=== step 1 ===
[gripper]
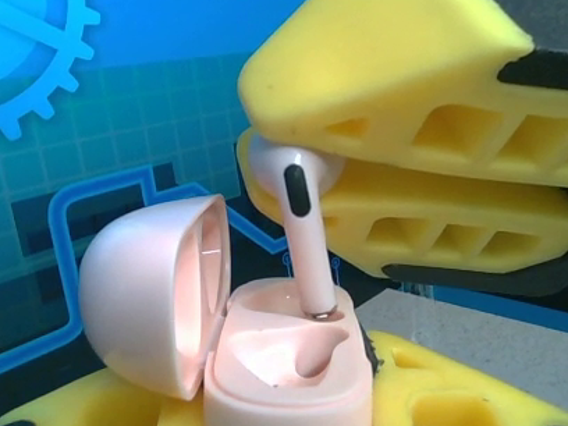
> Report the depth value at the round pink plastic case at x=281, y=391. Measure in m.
0.060
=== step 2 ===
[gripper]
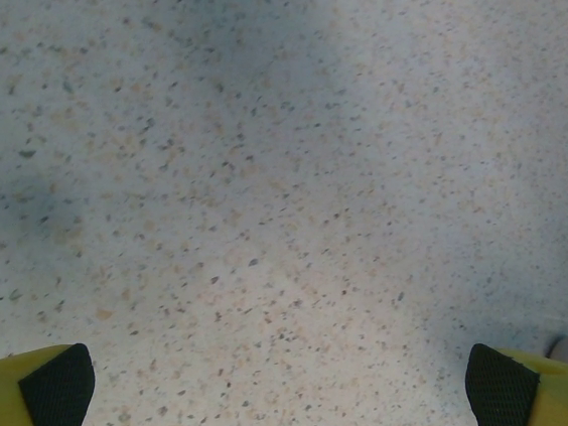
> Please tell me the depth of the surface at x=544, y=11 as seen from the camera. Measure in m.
0.292
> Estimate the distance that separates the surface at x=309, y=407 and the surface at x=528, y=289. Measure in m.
0.202
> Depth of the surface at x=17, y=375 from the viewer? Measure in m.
0.070
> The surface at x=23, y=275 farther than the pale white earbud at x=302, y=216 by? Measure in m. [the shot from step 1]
0.431
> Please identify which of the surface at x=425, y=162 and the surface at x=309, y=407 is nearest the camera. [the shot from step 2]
surface at x=309, y=407
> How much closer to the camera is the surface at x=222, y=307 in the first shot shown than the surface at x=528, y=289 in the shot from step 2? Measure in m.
0.207
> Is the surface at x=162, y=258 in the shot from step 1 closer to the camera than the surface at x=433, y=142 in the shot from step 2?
Yes
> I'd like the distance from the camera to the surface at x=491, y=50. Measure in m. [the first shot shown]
0.064
